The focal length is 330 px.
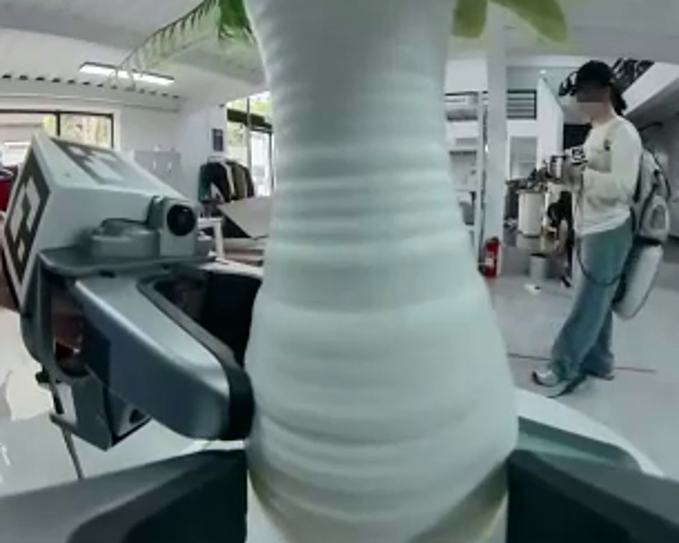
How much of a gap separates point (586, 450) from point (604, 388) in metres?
1.603

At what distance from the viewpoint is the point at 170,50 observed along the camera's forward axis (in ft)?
11.268

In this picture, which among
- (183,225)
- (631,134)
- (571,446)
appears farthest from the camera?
(631,134)

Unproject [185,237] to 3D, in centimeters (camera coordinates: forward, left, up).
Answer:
(18.1, 8.6, 2.0)

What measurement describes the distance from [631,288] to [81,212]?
6.148 feet

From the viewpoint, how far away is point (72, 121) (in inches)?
170.21

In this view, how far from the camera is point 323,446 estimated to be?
71mm

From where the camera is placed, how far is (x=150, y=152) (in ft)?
16.260

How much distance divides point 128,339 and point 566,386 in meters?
1.878

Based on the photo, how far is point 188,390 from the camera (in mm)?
91

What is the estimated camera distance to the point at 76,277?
0.117m

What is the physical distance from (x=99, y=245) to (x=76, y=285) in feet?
0.103

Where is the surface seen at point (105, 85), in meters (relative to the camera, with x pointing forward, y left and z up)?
(4.410, 3.683, 2.913)

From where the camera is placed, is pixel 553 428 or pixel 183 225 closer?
pixel 183 225

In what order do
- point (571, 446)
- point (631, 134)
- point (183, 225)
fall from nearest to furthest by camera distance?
point (183, 225) < point (571, 446) < point (631, 134)

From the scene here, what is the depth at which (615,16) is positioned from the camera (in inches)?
89.89

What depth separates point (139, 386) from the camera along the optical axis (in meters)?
0.097

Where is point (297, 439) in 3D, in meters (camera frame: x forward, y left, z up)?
(0.074, 0.010, -0.039)

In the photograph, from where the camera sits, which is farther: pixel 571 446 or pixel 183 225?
pixel 571 446

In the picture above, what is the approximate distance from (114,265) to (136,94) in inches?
256.79

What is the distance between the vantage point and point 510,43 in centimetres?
316.0

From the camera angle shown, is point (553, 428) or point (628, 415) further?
point (628, 415)

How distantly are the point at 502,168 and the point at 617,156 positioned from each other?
2.648 m
